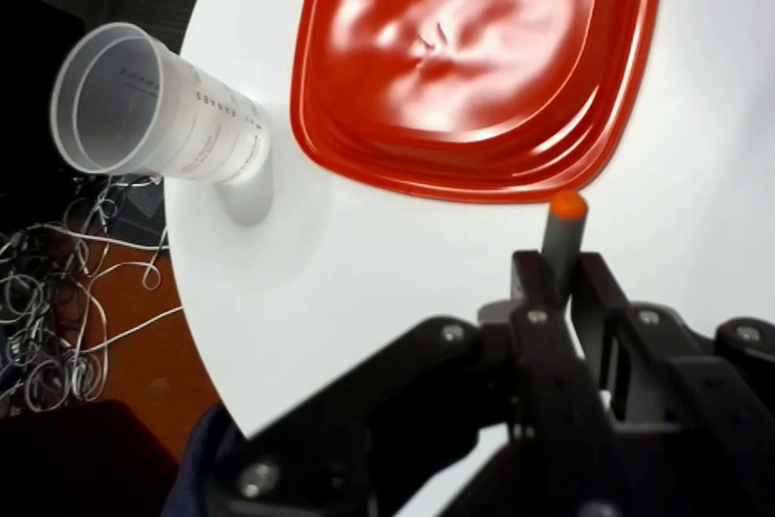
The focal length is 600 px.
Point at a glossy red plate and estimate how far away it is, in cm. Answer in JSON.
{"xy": [477, 29], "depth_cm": 36.7}
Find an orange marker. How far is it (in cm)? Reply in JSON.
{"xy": [567, 210], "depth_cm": 15.4}
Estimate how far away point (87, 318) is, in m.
1.53
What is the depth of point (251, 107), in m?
0.44
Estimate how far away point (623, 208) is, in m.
0.34
